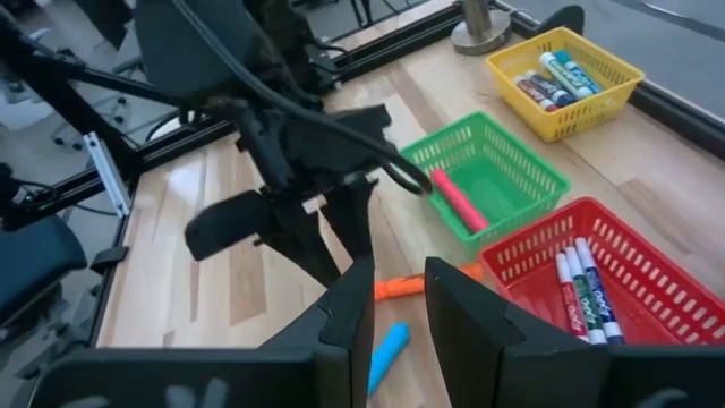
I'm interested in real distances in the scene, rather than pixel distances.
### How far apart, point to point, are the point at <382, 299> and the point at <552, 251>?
around 16.8 centimeters

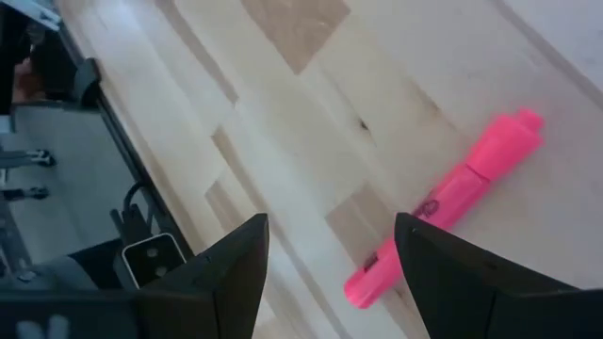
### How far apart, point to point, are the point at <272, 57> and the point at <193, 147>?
around 10.6 centimeters

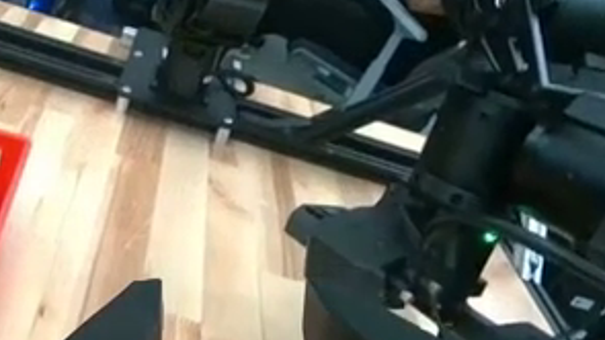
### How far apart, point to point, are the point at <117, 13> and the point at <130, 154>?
around 233.8 centimeters

